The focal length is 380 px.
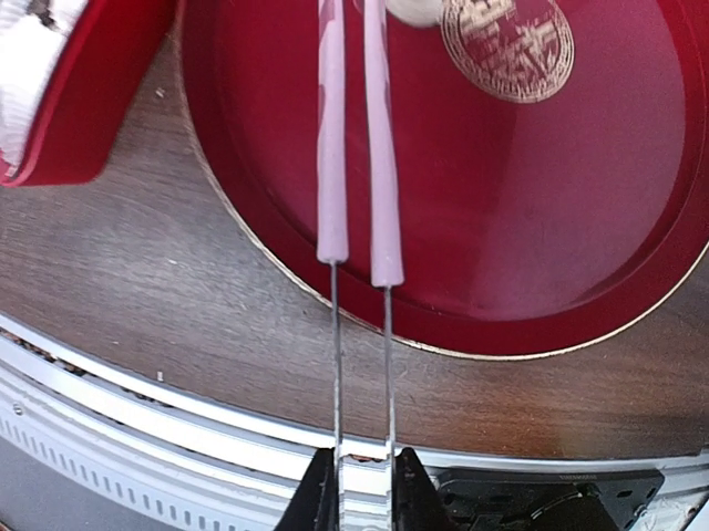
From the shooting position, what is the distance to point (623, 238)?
0.166 meters

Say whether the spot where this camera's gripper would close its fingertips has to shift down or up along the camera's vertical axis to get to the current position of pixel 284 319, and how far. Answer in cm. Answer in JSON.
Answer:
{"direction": "up", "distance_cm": 2.7}

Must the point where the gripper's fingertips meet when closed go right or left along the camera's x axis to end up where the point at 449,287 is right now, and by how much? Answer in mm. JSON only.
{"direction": "right", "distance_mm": 39}

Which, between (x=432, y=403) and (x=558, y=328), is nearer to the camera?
(x=558, y=328)

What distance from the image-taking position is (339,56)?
144 mm

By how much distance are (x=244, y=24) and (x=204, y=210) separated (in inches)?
3.63

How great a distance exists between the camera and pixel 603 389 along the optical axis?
0.609 feet

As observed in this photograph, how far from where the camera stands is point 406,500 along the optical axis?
67 millimetres

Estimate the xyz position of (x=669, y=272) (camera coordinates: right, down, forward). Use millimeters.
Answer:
(162, 5, 151)

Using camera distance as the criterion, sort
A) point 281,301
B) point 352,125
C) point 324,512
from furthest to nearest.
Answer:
point 281,301 > point 352,125 > point 324,512

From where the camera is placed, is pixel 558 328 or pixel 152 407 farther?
pixel 152 407

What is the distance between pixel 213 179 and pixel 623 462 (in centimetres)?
31.1

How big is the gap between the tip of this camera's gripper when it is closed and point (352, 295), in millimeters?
78

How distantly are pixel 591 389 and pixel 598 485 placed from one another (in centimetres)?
8.2

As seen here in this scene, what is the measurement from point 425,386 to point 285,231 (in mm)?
105

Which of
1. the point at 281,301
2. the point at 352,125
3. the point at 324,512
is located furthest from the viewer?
the point at 281,301

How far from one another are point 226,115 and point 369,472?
0.669 ft

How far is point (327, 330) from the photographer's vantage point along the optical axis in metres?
0.179

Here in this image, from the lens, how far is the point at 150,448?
0.638 ft

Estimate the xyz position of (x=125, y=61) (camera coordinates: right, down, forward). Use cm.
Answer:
(-11.0, -9.4, 13.5)

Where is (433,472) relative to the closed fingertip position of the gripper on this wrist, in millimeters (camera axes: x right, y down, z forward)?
(42, 70, 104)

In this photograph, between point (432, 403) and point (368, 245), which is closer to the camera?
point (368, 245)

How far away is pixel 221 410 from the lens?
0.189 m

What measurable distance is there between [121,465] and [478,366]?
0.242 metres

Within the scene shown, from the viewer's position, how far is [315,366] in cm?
18.3

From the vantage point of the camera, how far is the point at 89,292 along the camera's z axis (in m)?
0.177

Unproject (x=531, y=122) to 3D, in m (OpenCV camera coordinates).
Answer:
(0.080, -0.066, 0.156)
